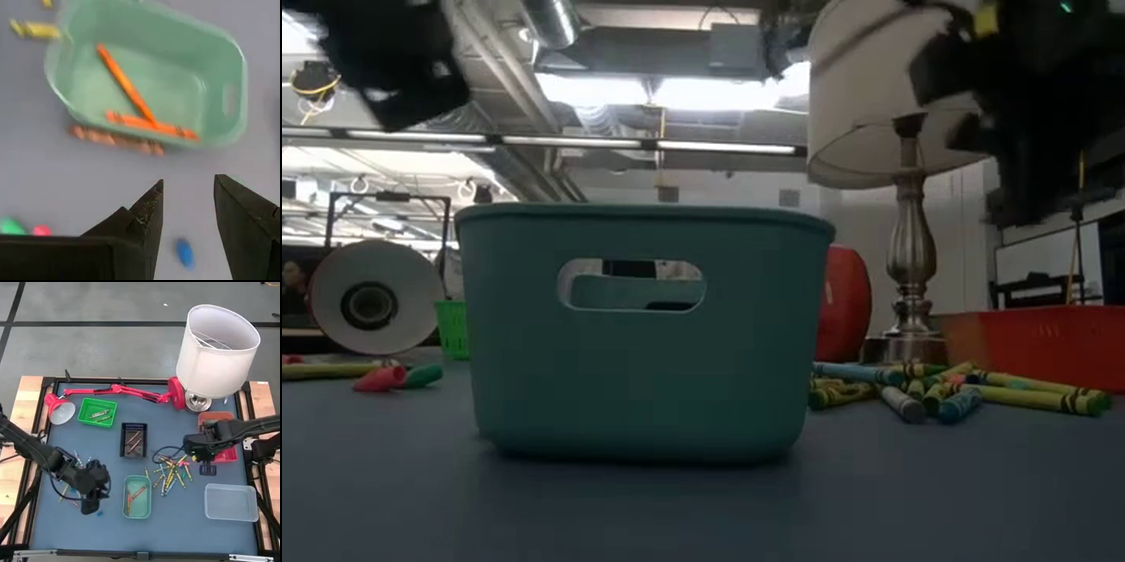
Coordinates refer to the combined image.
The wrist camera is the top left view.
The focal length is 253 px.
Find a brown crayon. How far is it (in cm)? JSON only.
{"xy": [114, 139], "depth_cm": 22.5}
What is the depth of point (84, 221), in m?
0.21
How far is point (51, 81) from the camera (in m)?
0.17
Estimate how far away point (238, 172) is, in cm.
26.8
